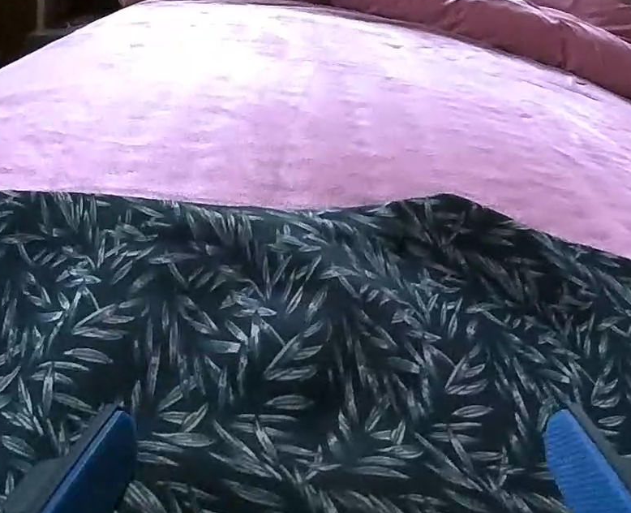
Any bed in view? Yep.
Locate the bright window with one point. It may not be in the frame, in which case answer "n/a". n/a
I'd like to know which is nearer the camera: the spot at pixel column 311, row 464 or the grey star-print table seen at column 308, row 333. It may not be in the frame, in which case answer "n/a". n/a
